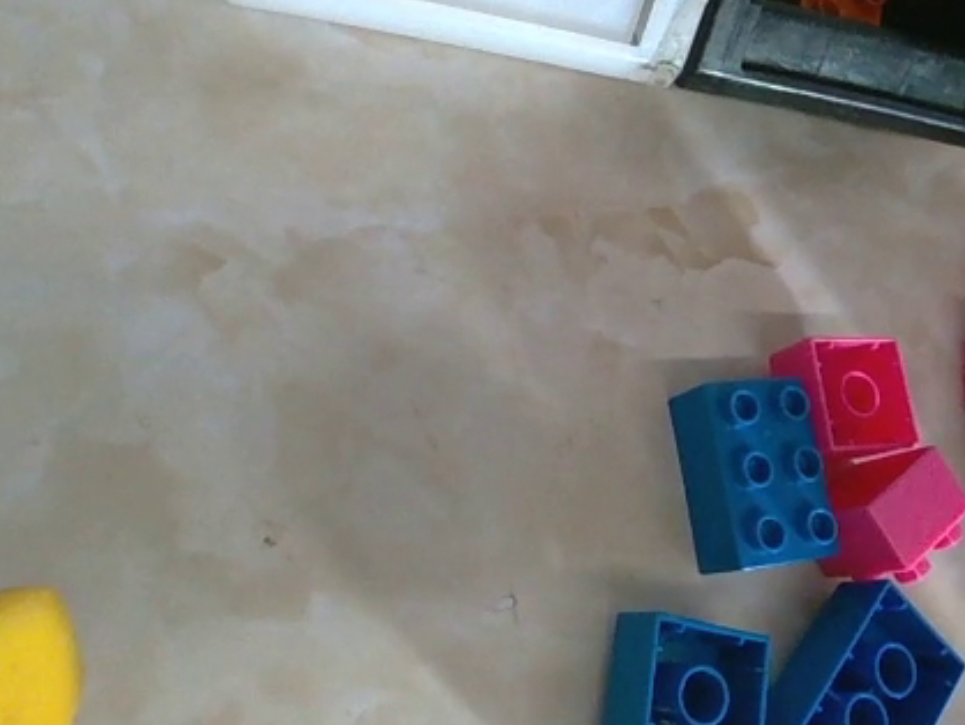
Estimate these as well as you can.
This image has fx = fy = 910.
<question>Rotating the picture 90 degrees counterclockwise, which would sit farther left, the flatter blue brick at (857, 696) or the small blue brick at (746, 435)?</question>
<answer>the small blue brick</answer>
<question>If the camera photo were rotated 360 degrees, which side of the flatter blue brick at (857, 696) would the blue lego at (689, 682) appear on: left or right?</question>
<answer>left</answer>
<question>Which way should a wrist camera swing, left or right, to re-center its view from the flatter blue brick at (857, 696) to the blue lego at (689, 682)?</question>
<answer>left</answer>
